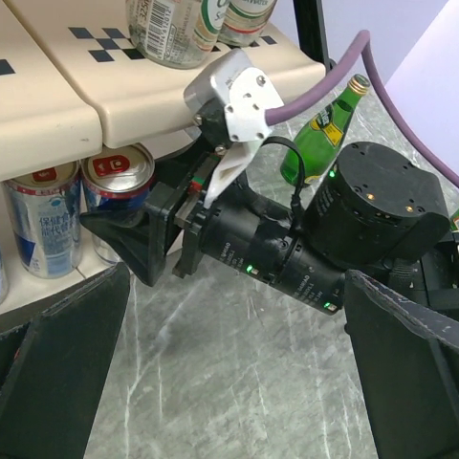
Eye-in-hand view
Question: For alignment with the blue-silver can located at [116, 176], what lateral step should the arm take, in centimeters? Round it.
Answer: left by 9 centimeters

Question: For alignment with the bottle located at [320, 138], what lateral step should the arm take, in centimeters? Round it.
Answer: right by 10 centimeters

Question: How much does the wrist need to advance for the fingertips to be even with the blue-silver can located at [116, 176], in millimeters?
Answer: approx. 118 millimeters

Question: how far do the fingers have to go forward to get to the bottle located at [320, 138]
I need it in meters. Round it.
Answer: approx. 0.36 meters

